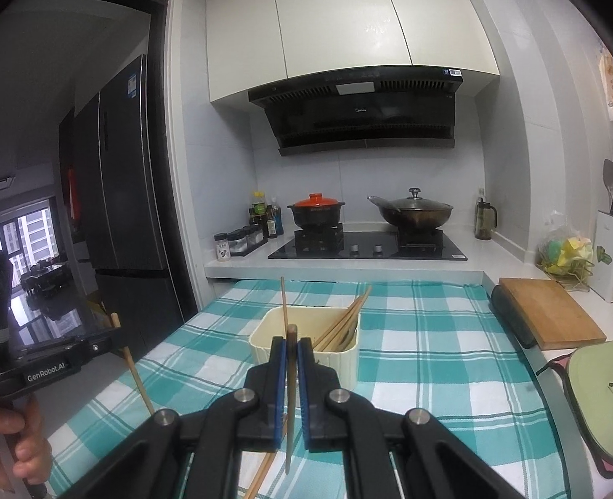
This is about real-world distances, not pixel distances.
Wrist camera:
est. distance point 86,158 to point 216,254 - 1041 mm
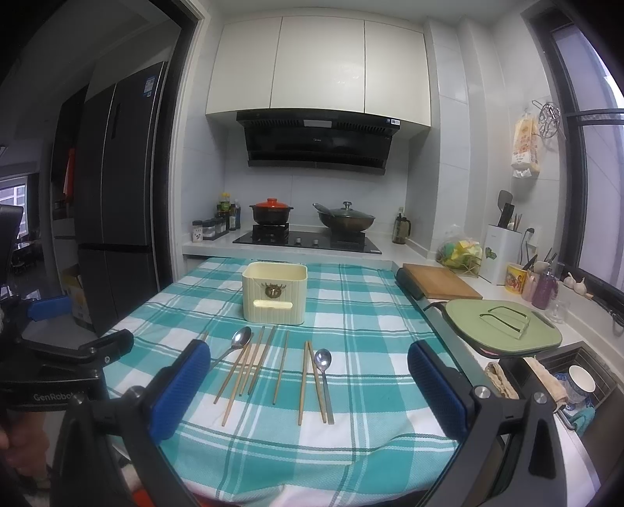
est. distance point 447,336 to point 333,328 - 292 mm
